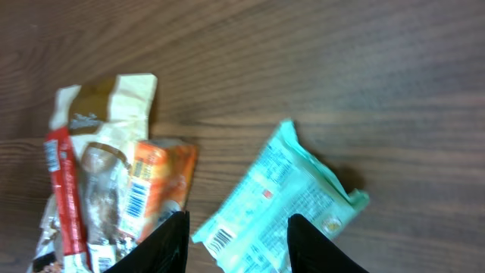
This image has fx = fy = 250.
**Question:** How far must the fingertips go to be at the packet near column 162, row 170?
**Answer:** About 10.3 centimeters from the packet near column 162, row 170.

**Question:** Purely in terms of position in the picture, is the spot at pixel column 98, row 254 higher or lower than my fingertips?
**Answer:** The spot at pixel column 98, row 254 is lower in the picture.

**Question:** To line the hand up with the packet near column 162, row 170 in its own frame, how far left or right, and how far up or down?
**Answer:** To center the packet near column 162, row 170 on the tool axis, the gripper moves 5.8 centimeters to the left and 2.7 centimeters down.

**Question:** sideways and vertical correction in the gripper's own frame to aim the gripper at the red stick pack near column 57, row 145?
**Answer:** To center the red stick pack near column 57, row 145 on the tool axis, the gripper moves 18.6 centimeters to the left and 4.1 centimeters down.

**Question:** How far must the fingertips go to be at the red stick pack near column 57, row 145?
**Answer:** About 24.1 centimeters from the red stick pack near column 57, row 145.

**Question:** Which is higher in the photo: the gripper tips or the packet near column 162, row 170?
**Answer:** In the photo, the packet near column 162, row 170 appears higher than the gripper tips.

